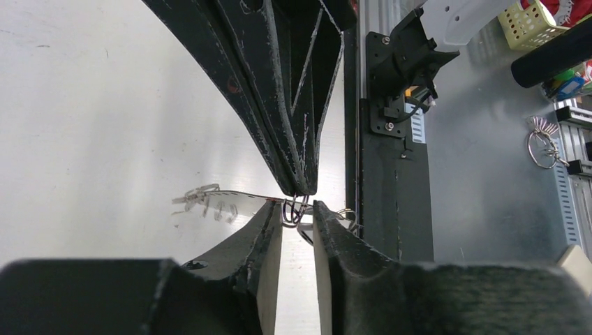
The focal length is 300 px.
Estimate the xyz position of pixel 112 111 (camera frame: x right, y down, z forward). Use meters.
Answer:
(-0.238, -0.075, 0.382)

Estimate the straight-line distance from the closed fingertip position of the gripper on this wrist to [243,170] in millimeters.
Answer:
279

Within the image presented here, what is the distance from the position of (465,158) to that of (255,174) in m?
0.394

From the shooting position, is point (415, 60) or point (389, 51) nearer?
point (415, 60)

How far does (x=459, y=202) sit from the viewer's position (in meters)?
0.527

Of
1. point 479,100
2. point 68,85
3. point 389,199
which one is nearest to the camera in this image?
point 68,85

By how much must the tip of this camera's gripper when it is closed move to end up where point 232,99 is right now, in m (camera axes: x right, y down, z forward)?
(-0.025, -0.046, -0.030)

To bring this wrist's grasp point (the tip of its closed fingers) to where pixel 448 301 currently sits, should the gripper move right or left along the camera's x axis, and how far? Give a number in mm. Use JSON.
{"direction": "right", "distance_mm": 17}

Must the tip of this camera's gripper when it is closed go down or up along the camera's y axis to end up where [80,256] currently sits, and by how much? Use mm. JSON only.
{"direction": "down", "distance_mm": 78}

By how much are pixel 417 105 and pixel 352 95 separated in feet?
0.365

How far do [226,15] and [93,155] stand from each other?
34.5cm

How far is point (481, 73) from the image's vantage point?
2.062ft

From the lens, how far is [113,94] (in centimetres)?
38.7

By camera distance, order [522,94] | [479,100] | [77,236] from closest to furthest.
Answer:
[77,236], [479,100], [522,94]

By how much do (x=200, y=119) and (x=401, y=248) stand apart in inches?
13.89

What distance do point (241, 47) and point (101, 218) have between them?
33.5 centimetres

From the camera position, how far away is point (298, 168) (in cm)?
12.8

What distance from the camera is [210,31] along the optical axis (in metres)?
0.108

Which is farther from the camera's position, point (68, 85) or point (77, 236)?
point (68, 85)

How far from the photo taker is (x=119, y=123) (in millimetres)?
381

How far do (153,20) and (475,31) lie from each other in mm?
434

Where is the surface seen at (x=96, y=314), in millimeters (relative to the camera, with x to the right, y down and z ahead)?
(-21, 15, 30)

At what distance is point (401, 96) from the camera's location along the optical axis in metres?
0.532

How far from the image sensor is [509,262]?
0.531 meters

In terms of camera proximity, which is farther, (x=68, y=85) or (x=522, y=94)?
(x=522, y=94)

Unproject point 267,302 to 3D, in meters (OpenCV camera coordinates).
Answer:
(-0.008, 0.034, 0.077)

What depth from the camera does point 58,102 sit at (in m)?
0.365
